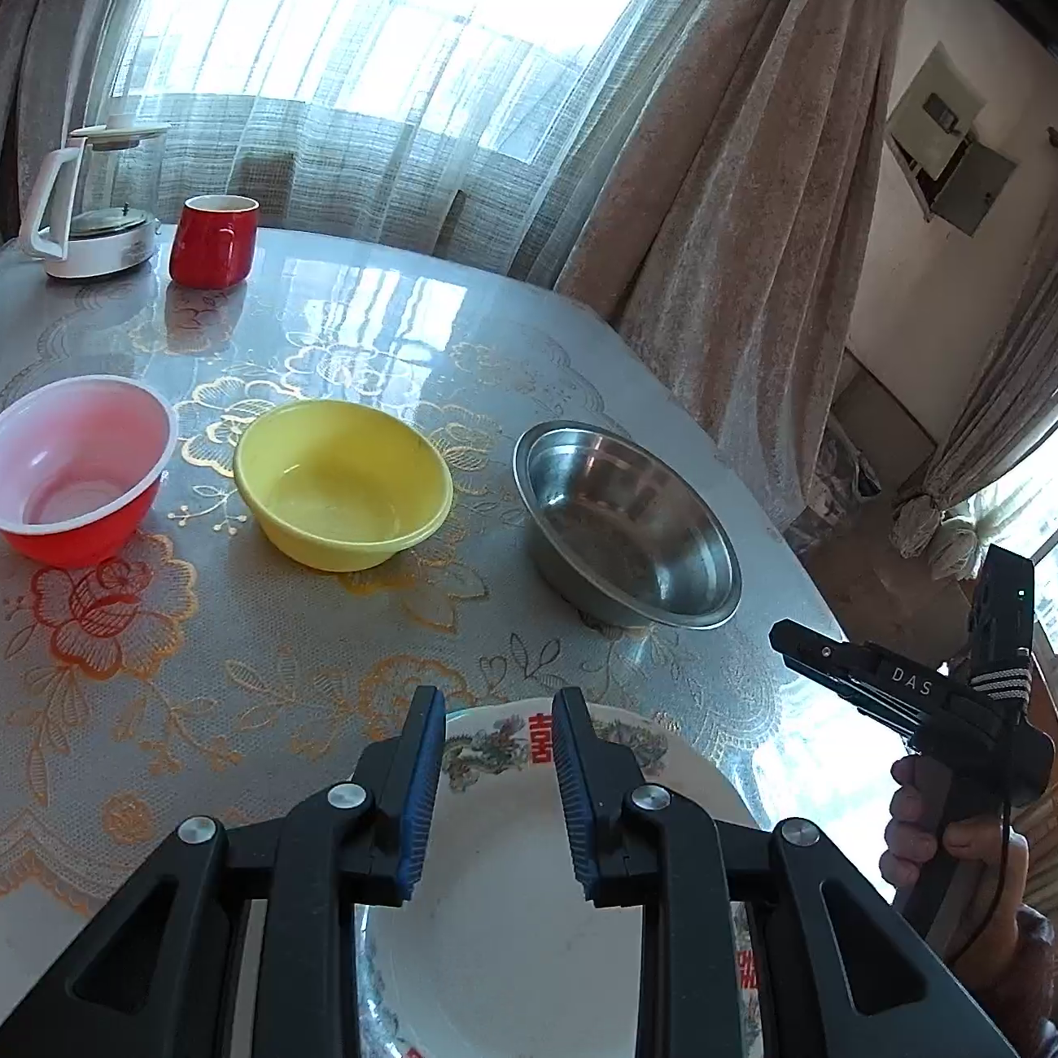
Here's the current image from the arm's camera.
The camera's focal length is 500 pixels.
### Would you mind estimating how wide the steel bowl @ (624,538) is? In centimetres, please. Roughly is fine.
About 17 cm.

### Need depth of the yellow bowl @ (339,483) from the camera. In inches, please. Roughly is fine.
About 11 in.

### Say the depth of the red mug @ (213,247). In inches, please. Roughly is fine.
About 13 in.

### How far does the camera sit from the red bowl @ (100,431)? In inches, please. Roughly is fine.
About 8 in.

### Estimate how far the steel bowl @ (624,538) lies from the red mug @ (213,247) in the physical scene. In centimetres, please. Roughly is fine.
About 46 cm.

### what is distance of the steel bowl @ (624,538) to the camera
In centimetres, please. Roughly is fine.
About 37 cm.

